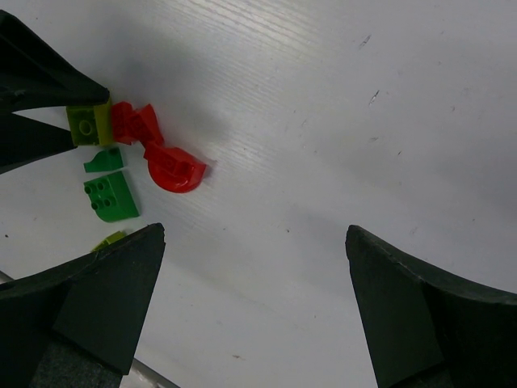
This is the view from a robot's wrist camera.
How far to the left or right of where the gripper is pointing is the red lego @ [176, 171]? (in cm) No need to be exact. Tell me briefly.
7 cm to the left, roughly.

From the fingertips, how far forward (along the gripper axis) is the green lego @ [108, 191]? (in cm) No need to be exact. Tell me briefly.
That'd be 10 cm.

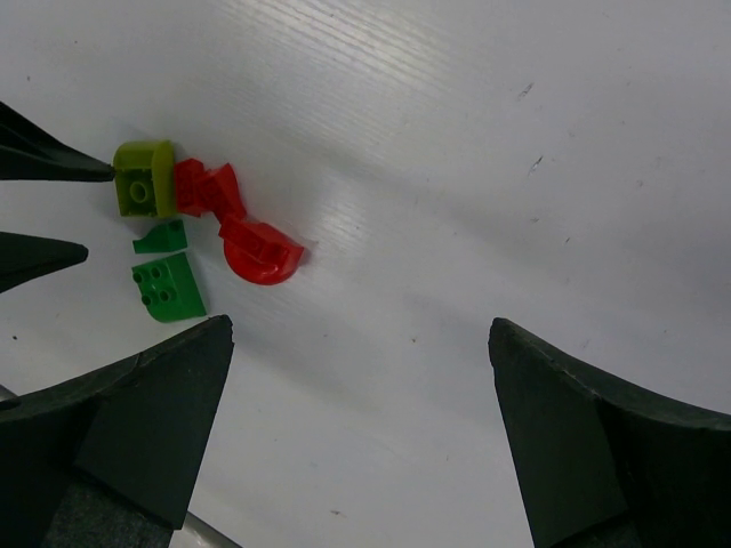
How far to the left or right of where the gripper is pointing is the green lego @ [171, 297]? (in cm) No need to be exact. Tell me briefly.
13 cm to the left, roughly.

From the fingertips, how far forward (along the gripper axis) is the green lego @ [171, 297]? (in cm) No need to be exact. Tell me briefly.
That'd be 9 cm.

